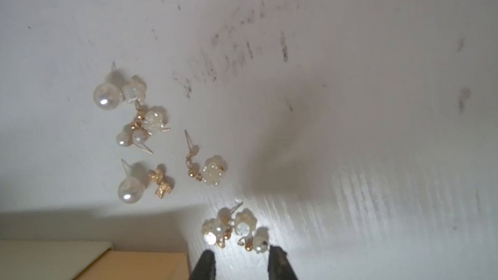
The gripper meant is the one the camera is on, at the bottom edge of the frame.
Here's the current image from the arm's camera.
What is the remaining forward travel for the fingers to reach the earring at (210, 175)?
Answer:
approx. 36 mm
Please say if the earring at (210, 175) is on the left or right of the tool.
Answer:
left
